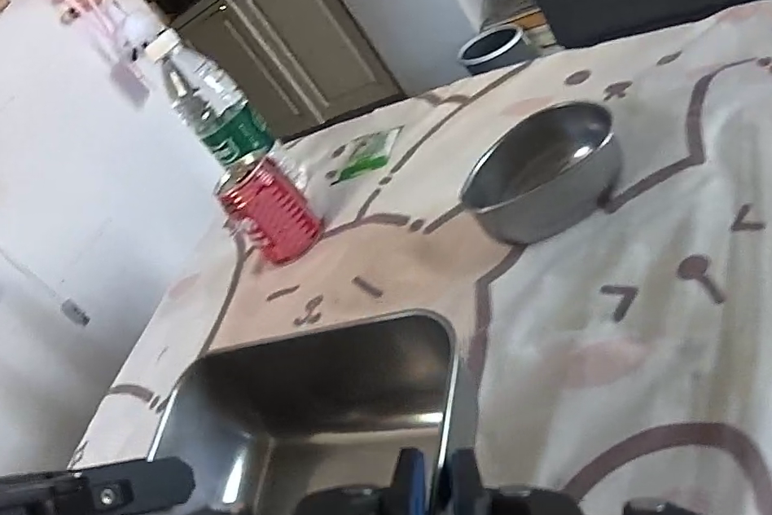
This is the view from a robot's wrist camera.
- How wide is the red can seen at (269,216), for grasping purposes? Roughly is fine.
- 6 centimeters.
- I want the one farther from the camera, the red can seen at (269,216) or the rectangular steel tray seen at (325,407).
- The red can.
